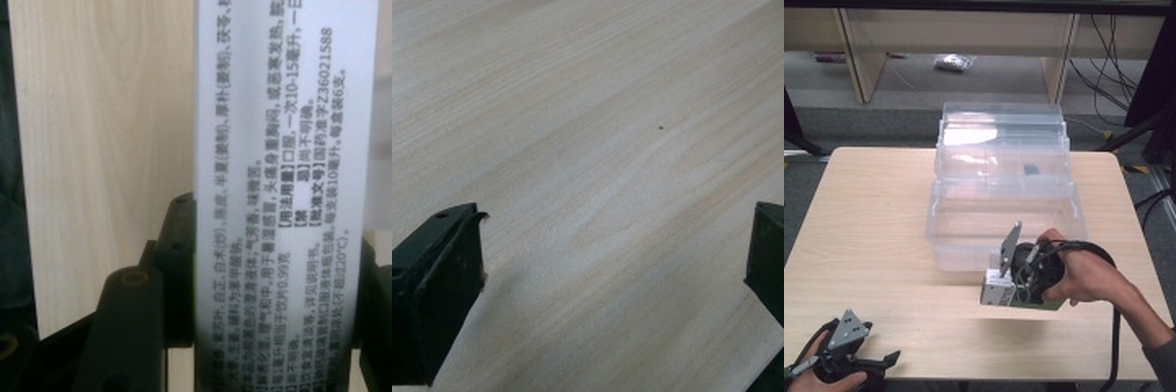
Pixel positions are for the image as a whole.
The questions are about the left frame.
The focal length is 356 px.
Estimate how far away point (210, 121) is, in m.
0.063
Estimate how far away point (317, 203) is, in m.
0.066
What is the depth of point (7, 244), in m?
0.284
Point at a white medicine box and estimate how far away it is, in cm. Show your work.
Position in the image: (281, 164)
Edge pixels: (194, 194), (365, 196)
Span in the image = √((365 - 194)² + (196 - 194)²) = 171 px
Real span ≈ 3.2 cm
Depth = focal length · real span / span in the image = 356 · 3.2 / 171 = 6.7 cm
